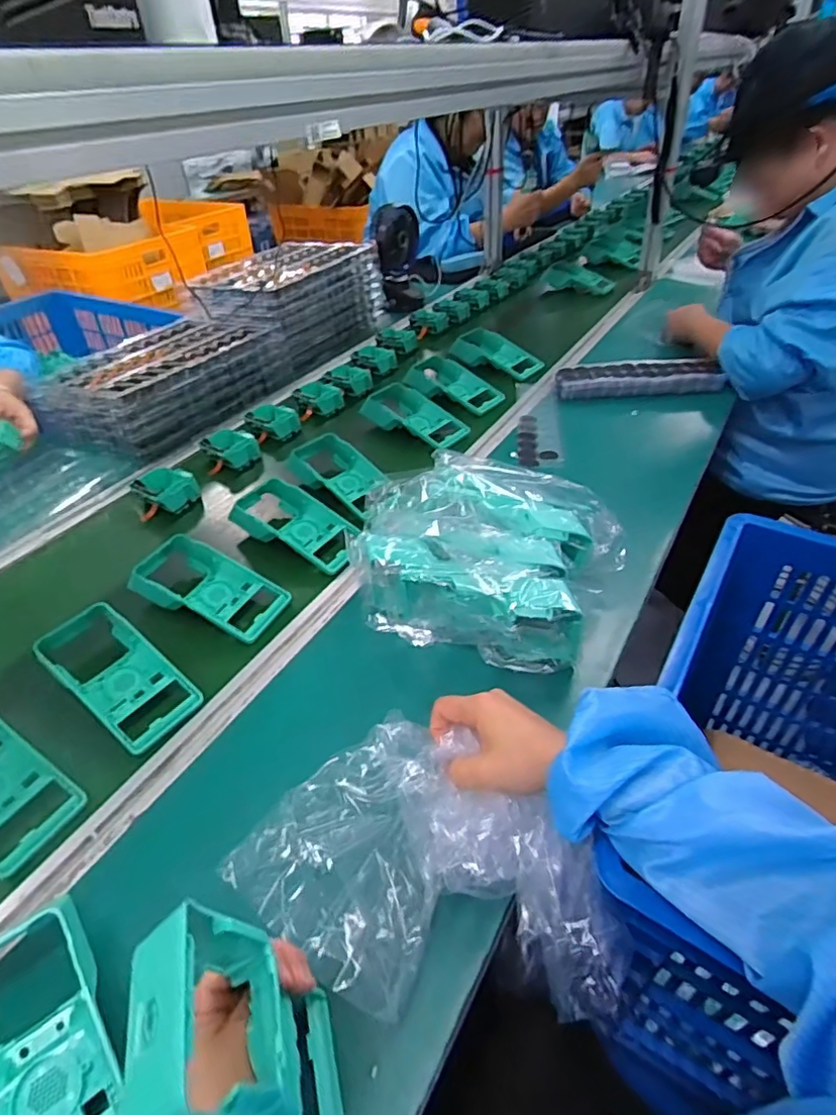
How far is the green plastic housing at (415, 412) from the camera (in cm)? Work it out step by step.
Endpoints: (373, 393), (454, 446)
Physical size ≈ 16.5 cm
Apparent size = sqrt((454 - 373)^2 + (446 - 393)^2) = 97 px
Focal length ≈ 590 px
Distance from the camera = focal length * physical size / apparent size = 590 * 16.5 / 97 = 100.4 cm
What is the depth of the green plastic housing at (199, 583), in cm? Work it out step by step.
Endpoints: (147, 557), (275, 621)
Physical size ≈ 16.7 cm
Apparent size = sqrt((275 - 147)^2 + (621 - 557)^2) = 143 px
Distance from the camera = focal length * physical size / apparent size = 590 * 16.7 / 143 = 68.9 cm
